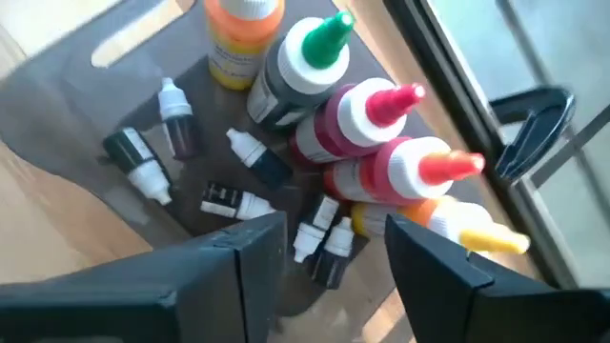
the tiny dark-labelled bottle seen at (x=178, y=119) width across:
1.8 centimeters
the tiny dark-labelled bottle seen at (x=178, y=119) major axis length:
5.2 centimeters
